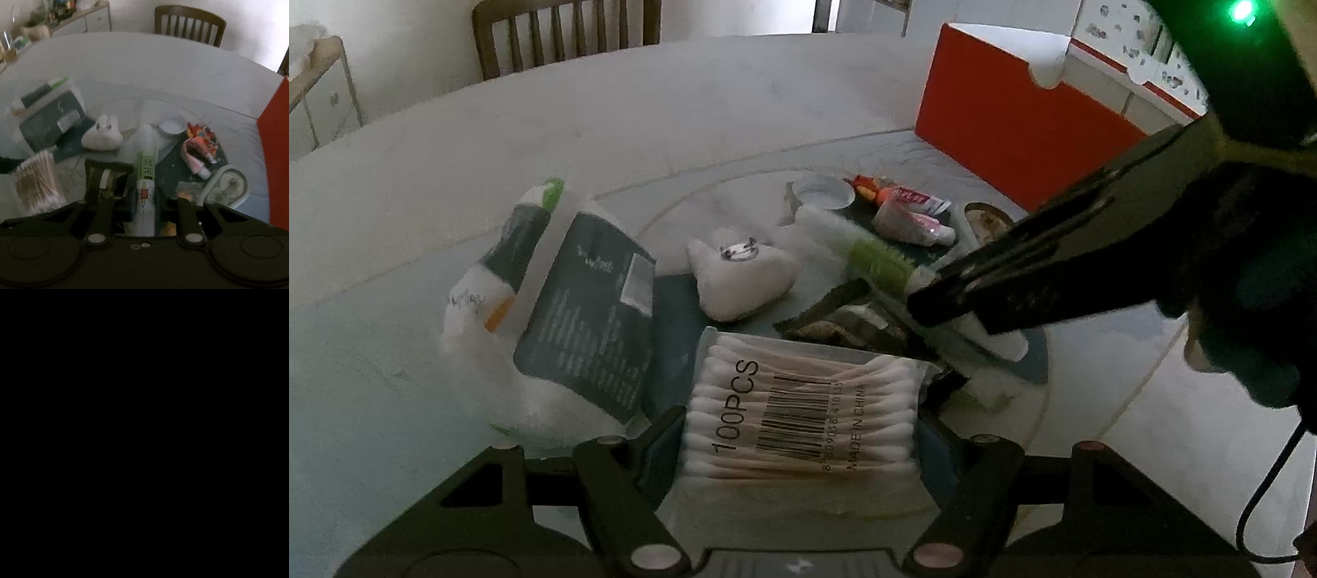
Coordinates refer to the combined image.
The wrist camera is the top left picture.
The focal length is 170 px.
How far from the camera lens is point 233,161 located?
0.682ft

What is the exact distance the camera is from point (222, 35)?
2.529 ft

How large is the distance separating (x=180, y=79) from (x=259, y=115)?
0.173 m

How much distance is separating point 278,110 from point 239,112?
8.5cm

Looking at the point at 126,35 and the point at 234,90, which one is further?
the point at 126,35

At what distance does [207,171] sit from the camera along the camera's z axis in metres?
0.184

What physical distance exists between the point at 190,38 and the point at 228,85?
0.871m

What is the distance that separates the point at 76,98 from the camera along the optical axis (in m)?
0.218

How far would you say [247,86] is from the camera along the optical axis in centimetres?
31.1

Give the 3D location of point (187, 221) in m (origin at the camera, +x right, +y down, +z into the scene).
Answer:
(0.021, 0.036, 0.071)

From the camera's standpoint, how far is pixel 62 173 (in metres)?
0.197

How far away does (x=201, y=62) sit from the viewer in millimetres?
354

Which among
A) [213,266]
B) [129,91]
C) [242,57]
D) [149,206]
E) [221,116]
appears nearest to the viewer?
[213,266]

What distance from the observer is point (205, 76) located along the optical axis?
319 mm

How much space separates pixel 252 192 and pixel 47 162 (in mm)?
250

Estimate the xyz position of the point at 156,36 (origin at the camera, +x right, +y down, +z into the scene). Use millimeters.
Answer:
(38, -343, 442)

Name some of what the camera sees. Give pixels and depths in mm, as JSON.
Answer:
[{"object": "dark sachet", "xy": [105, 176], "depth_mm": 163}, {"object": "white plush bunny", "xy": [103, 136], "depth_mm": 199}, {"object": "small white dish", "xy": [171, 128], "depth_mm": 226}, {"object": "round dispenser", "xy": [227, 184], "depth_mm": 174}]

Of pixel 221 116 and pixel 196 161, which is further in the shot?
pixel 221 116
